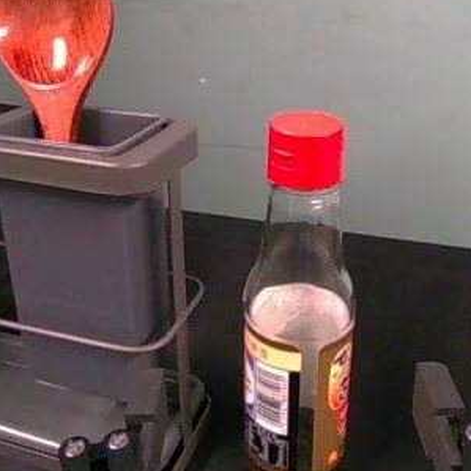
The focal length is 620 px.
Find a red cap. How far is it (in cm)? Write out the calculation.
Location: (306, 139)
Edges: (303, 191), (308, 111)
Span in pixels = √((308 - 303)² + (191 - 111)²) = 80 px
True span ≈ 3.1 cm
Depth = focal length × true span / span in pixels = 620 × 3.1 / 80 = 24.0 cm
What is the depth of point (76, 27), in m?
0.274
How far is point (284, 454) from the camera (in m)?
0.270
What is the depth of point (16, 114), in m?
0.270
